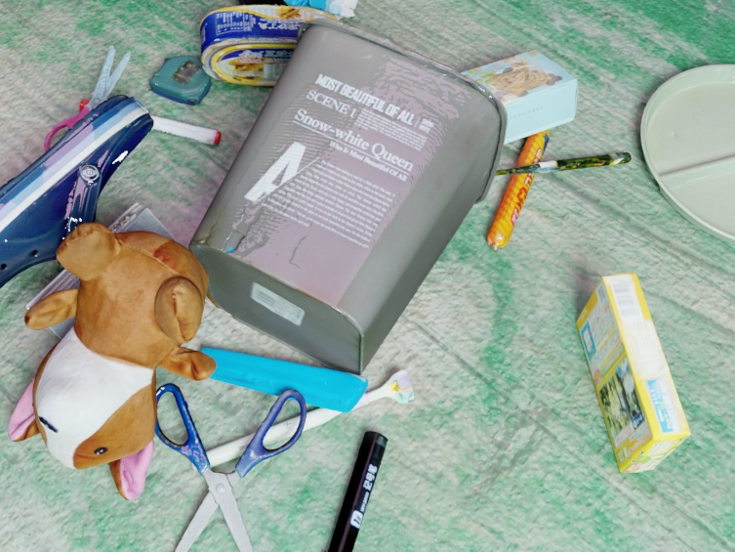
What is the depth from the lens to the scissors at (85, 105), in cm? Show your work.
Opposite edges: (116, 50), (45, 149)
True span across the view: about 12.0 cm
Span in pixels = sqrt((116 - 45)^2 + (149 - 50)^2) = 122 px
Focal length: about 900 px
Distance = focal length * true span / span in pixels = 900 * 12.0 / 122 = 88.5 cm
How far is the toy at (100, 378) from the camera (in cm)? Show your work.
Opposite edges: (175, 240), (58, 460)
True span across the view: about 18.3 cm
Span in pixels = sqrt((175 - 58)^2 + (460 - 240)^2) = 249 px
Distance = focal length * true span / span in pixels = 900 * 18.3 / 249 = 66.1 cm
